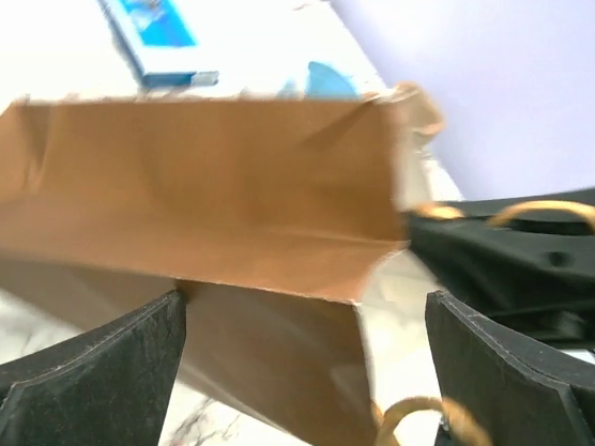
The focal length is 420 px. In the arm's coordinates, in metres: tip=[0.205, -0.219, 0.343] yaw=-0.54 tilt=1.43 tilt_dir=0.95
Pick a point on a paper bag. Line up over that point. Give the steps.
Paper bag: pixel (250, 205)
Going straight down, the gripper lands at: (157, 423)
Gap right in the image ≈ -0.018 m (as if seen from straight overhead; perspective puts the point's pixel right of the landing spot)
Gap up in the image ≈ 0.049 m
Image right, in the arm's axes = (cos(yaw), sin(yaw)) = (cos(-0.54), sin(-0.54)) = (0.858, -0.514)
Image up, in the arm's axes = (-sin(yaw), cos(yaw)) = (0.514, 0.858)
Move = gap right * image right + gap up * image up = -0.018 * (0.858, -0.514) + 0.049 * (0.514, 0.858) = (0.010, 0.051) m
New position = tip + move = (0.205, -0.219) + (0.010, 0.051) = (0.215, -0.168) m
Distance to move = sqrt(0.010^2 + 0.051^2) = 0.052 m
Lined up before the move (within 0.02 m)? 0.052 >= 0.02, so no
